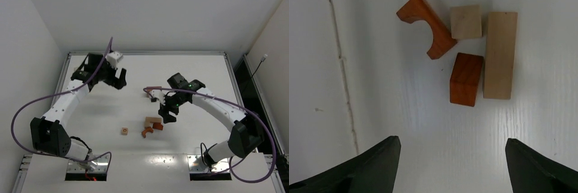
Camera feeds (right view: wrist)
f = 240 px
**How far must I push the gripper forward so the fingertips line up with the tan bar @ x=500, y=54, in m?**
0.12

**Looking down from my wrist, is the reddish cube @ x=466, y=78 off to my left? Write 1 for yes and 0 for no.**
0

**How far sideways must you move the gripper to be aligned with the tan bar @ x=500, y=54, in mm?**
51 to the right

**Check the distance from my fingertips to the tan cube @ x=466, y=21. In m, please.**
0.13

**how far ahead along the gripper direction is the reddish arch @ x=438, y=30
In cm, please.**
13

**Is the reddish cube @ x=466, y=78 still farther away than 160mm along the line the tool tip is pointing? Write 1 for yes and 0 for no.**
0

